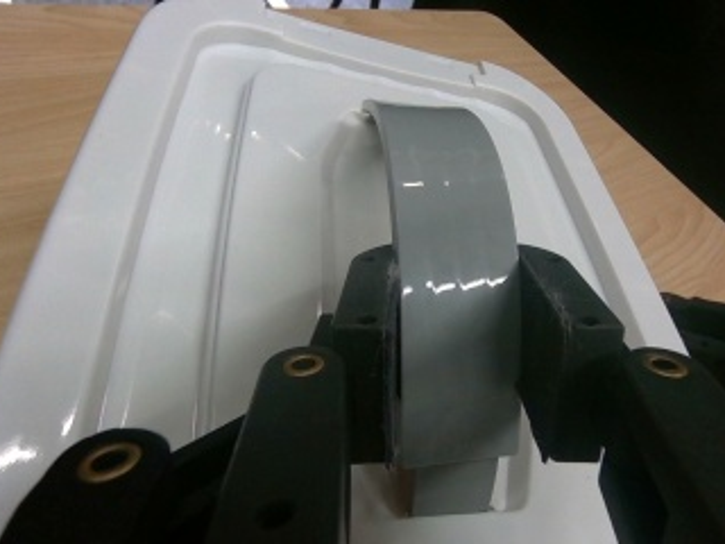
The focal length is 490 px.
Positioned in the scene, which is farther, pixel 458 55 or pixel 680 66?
pixel 680 66

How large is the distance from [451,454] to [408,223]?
0.149 ft

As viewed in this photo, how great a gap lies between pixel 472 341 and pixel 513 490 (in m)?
0.049

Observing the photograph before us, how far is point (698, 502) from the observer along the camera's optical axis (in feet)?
0.144

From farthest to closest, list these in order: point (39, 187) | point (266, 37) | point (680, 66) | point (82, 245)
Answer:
point (680, 66) → point (39, 187) → point (266, 37) → point (82, 245)

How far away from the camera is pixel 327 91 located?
0.187m

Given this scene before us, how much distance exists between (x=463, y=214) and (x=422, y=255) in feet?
0.042

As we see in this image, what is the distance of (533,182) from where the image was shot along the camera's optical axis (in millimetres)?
191

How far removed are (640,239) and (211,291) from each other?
38.9 centimetres

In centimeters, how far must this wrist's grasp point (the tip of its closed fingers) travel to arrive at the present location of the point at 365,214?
5.9

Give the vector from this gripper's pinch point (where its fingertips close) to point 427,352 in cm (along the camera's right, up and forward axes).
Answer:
(-0.9, -0.7, -2.2)

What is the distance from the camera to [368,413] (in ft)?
0.253

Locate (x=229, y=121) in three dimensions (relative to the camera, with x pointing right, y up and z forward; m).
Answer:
(-0.044, 0.050, 0.168)

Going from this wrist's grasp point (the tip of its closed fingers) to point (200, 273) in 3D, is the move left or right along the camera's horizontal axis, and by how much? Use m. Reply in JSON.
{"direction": "left", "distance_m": 0.059}

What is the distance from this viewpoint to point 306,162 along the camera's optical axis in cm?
16.6

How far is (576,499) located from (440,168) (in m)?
0.089

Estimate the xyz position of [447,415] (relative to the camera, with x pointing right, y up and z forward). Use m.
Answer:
(0.016, -0.027, 0.092)

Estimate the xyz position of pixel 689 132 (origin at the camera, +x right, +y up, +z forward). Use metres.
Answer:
(0.755, 0.322, 1.061)

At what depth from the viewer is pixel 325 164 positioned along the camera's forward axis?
16.8cm

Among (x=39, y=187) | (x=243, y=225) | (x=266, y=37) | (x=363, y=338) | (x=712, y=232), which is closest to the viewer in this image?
(x=363, y=338)

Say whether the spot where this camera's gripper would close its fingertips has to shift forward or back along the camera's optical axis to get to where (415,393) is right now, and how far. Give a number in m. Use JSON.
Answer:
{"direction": "back", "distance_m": 0.021}

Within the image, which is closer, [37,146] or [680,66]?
[37,146]

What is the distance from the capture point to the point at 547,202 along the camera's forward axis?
187 millimetres

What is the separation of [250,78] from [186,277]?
0.096 meters

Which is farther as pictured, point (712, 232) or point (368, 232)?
point (712, 232)

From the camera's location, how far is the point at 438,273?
91mm

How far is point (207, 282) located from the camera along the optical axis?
4.74 inches
